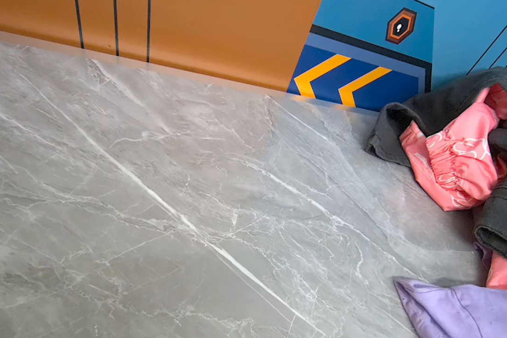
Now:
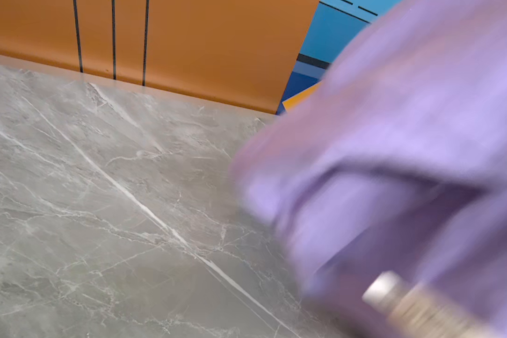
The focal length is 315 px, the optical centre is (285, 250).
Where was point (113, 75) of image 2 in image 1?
[115, 51]
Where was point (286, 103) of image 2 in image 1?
[298, 80]
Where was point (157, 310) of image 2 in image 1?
[167, 300]
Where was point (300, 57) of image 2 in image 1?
[313, 28]
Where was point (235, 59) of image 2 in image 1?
[244, 32]
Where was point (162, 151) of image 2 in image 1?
[169, 132]
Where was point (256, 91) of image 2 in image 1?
[266, 67]
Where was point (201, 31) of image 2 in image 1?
[208, 1]
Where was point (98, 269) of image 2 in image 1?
[105, 258]
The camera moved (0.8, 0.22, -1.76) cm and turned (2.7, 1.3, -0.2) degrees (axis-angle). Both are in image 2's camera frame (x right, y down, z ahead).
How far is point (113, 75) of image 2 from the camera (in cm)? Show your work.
Match in image 1: (115, 51)
Lens distortion: small, but non-square pixels can throw off triangulation
Depth by eye ≈ 41.8 cm
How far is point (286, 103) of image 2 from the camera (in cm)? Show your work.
Match in image 1: (298, 80)
Lens distortion: small, but non-square pixels can throw off triangulation
Depth by eye ≈ 51.9 cm
